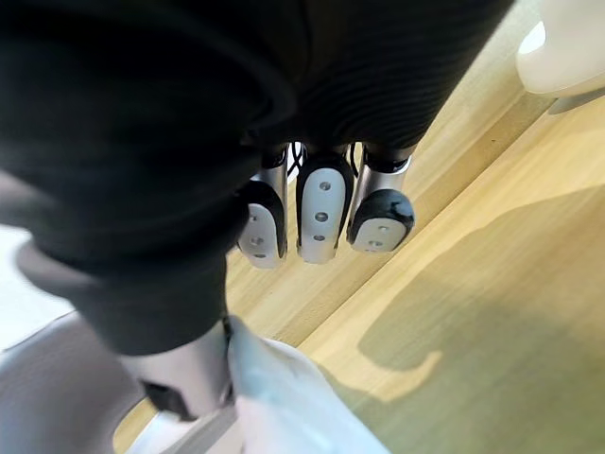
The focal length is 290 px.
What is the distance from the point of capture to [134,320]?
2.47 inches

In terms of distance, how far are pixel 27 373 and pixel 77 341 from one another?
1.7cm

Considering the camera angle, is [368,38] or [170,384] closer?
[368,38]

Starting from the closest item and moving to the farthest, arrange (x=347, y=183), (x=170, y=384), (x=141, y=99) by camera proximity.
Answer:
(x=141, y=99), (x=170, y=384), (x=347, y=183)

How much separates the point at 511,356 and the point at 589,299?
0.03 m

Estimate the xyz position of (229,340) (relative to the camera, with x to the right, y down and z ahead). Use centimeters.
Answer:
(-2.1, 3.2, 9.0)

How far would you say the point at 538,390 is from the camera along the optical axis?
3.35 inches

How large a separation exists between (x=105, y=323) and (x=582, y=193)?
0.650ft

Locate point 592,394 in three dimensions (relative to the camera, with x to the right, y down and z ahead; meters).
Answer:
(0.079, 0.041, 0.073)

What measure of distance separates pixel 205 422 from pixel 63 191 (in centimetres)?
8.0

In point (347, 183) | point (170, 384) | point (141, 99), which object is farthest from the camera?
point (347, 183)

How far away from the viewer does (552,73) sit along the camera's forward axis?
8.20 inches

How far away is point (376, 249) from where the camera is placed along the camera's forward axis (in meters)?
0.12

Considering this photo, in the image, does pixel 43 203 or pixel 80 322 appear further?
pixel 80 322

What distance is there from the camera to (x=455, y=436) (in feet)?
0.30

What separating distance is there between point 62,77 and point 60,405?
11.6 centimetres

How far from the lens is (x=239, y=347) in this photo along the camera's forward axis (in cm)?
9.1

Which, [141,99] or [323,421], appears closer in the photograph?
[141,99]

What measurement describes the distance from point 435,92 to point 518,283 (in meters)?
0.10

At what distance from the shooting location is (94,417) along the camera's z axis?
106 mm

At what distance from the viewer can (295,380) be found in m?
0.09

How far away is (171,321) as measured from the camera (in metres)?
0.07

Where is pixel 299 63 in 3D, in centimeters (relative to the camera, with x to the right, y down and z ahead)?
(0.1, -3.1, 5.0)
